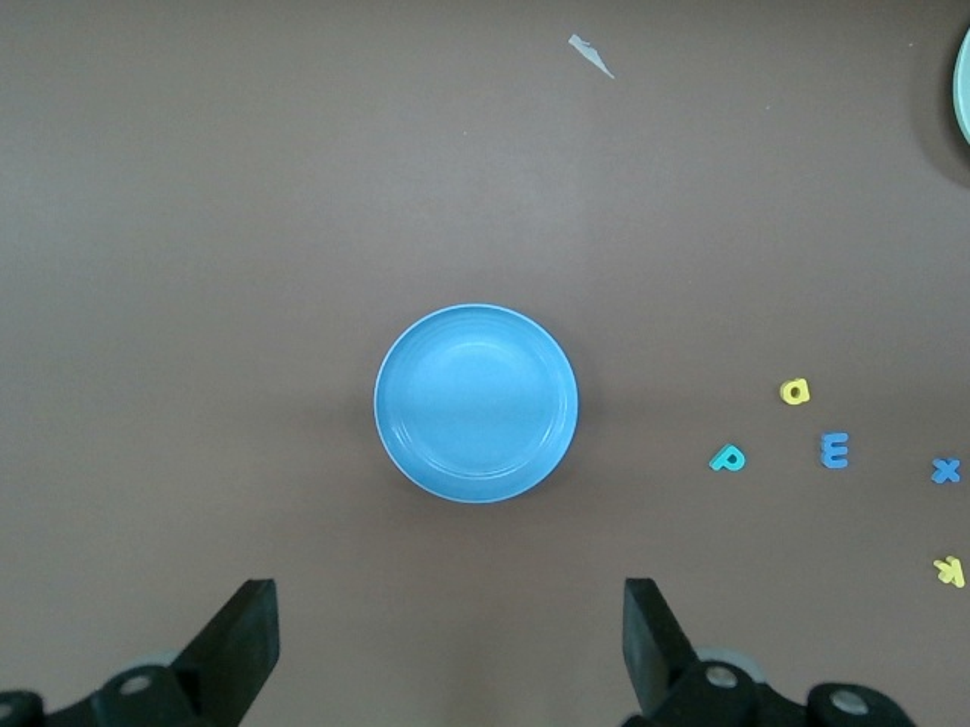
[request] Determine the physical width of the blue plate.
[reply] 198 millimetres
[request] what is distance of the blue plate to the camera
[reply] 588 millimetres
